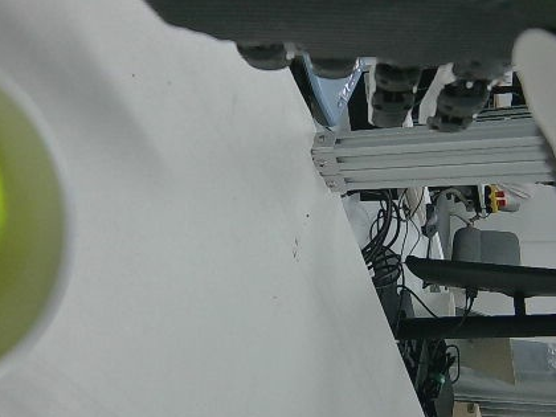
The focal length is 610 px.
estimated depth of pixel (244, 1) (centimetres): 9.7
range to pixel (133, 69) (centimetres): 38.4
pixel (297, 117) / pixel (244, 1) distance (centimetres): 51.6
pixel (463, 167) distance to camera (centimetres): 61.9
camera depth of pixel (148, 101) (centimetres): 39.8
